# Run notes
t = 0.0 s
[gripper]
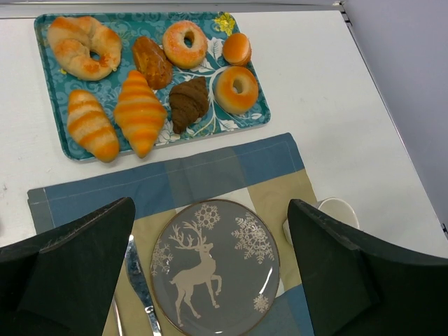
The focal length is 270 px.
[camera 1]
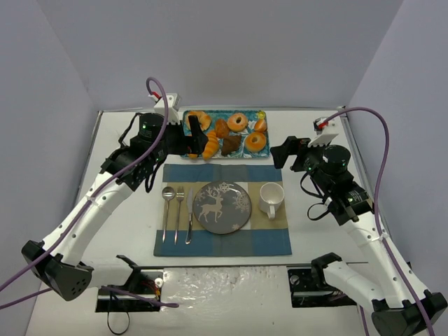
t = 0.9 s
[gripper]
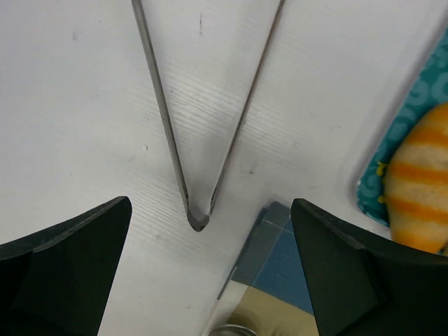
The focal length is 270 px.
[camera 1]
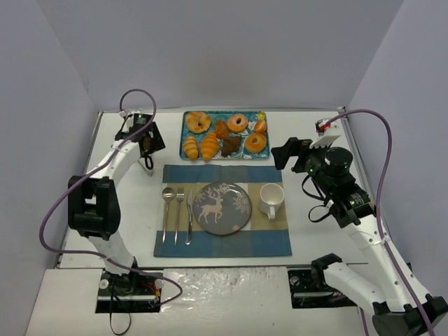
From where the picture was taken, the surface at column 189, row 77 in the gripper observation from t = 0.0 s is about 52.4 cm away.
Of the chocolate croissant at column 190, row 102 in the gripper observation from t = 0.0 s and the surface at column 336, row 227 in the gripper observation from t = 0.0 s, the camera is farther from the chocolate croissant at column 190, row 102 in the gripper observation from t = 0.0 s.
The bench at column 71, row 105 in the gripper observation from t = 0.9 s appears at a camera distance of 24.2 cm.
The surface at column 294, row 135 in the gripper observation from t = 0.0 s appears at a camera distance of 57.1 cm.
